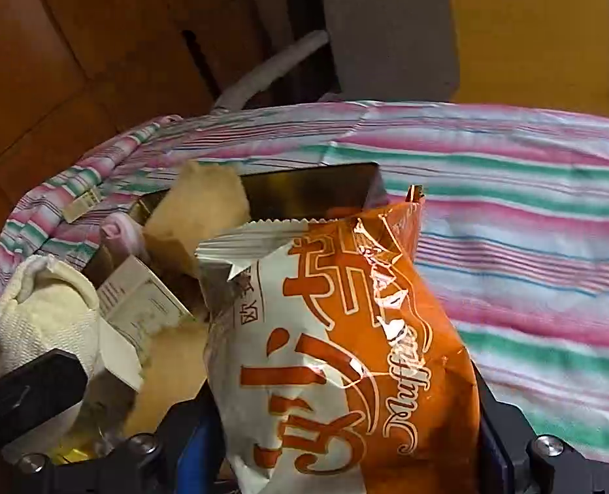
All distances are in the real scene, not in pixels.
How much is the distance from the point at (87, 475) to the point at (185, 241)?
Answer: 8.9 inches.
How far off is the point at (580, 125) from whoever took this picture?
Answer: 12.4 inches.
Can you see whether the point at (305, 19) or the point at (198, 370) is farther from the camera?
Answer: The point at (305, 19).
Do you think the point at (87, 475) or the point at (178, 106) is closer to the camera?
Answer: The point at (87, 475).
